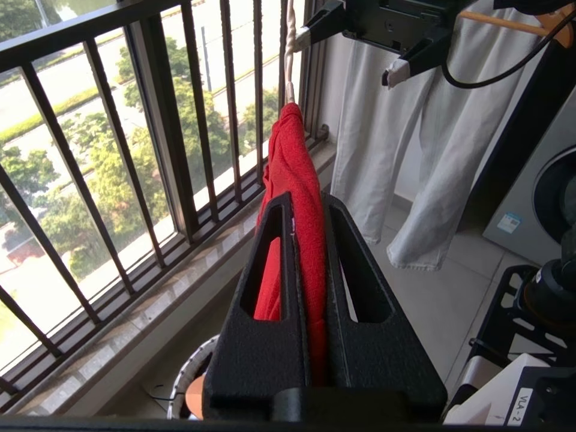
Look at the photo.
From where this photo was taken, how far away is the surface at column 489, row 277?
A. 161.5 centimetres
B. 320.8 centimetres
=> A
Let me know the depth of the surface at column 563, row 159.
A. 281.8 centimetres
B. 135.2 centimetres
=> B
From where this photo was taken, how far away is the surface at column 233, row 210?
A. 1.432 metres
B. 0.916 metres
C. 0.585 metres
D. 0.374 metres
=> A
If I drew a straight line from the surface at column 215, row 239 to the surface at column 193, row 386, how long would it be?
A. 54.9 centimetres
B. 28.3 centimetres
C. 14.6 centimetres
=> A
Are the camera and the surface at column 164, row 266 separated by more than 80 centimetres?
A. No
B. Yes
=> B
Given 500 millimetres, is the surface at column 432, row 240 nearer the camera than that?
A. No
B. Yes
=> A
